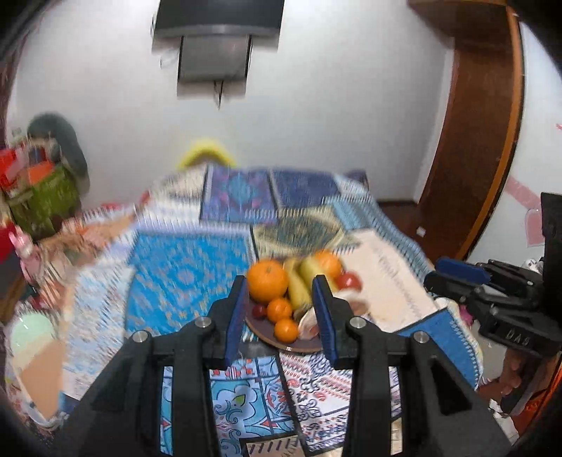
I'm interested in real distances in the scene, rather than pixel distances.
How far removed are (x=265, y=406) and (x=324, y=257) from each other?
25.1cm

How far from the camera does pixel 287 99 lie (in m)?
1.206

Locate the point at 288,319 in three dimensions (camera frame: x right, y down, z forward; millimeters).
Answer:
(8, 128, 280)

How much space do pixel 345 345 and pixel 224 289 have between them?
29.6cm

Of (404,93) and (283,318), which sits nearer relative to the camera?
(283,318)

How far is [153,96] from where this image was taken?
36.97 inches

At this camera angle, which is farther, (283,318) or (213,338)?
(283,318)

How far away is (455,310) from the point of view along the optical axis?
346 millimetres

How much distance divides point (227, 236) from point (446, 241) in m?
2.025

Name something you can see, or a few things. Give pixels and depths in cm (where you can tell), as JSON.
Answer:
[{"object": "tomato", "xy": [350, 281], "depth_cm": 32.0}, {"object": "dark screen", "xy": [219, 14]}, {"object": "brown plate", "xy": [288, 348], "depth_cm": 25.2}, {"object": "dark grape", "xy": [259, 311], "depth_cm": 29.9}, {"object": "wooden door", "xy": [474, 141]}]

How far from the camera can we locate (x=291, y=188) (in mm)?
662

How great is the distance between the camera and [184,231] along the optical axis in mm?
453

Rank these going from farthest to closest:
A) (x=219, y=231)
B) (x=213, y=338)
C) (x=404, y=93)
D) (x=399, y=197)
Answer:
1. (x=399, y=197)
2. (x=404, y=93)
3. (x=219, y=231)
4. (x=213, y=338)

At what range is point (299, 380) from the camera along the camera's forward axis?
0.228m

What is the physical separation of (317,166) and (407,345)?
1582mm

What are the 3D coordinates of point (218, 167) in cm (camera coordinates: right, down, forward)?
(-20.8, -19.3, 67.0)

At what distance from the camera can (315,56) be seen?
1.061 meters

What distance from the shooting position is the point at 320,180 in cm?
69.5
